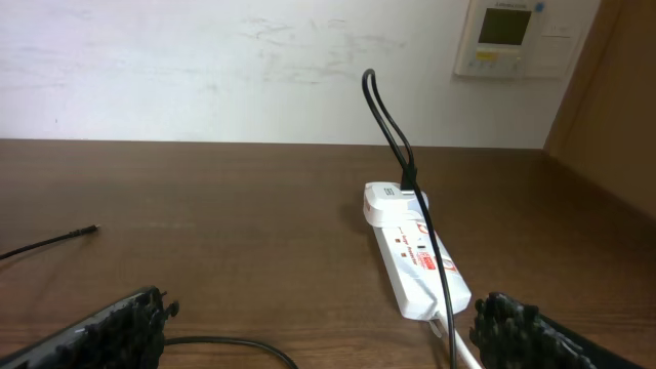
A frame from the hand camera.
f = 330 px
Of the two, the spot at pixel [281, 287] and the spot at pixel [90, 47], which is closest to the camera? Reply in plain English.
Answer: Between the spot at pixel [281, 287] and the spot at pixel [90, 47], the lens is nearest to the spot at pixel [281, 287].
Between the socket seen at [416, 251] and the spot at pixel [633, 168], which is nearer the lens? Reply in plain English.
Answer: The spot at pixel [633, 168] and the socket seen at [416, 251] differ in depth, and the closer of them is the socket seen at [416, 251].
Which is the closer of the two, the spot at pixel [34, 111] or the spot at pixel [347, 310]? Reply in plain English.
Answer: The spot at pixel [34, 111] and the spot at pixel [347, 310] differ in depth, and the closer of them is the spot at pixel [347, 310].
Checking: how far is the socket seen at [416, 251] from the spot at pixel [568, 252]? Reply in plain English.
Answer: The direct distance between the socket seen at [416, 251] and the spot at pixel [568, 252] works out to 20.8 centimeters.
Work out whether the spot at pixel [568, 252] or the spot at pixel [230, 139] is the more distant one. Reply in plain English.
Answer: Of the spot at pixel [568, 252] and the spot at pixel [230, 139], the camera is farther from the spot at pixel [230, 139].
